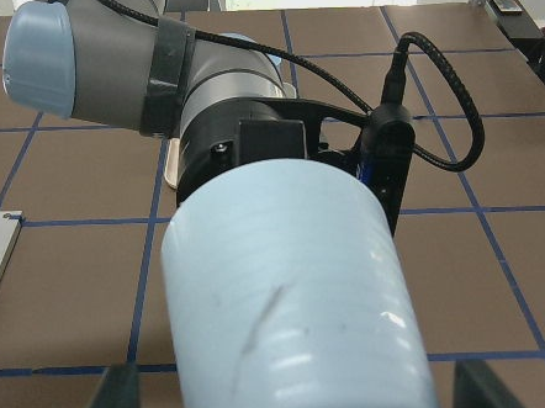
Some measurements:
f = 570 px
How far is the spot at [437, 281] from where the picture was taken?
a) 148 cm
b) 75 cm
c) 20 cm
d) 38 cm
b) 75 cm
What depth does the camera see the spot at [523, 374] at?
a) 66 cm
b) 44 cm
a) 66 cm
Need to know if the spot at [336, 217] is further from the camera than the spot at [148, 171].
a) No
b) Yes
a) No
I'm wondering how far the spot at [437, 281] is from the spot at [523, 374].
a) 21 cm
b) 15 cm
b) 15 cm
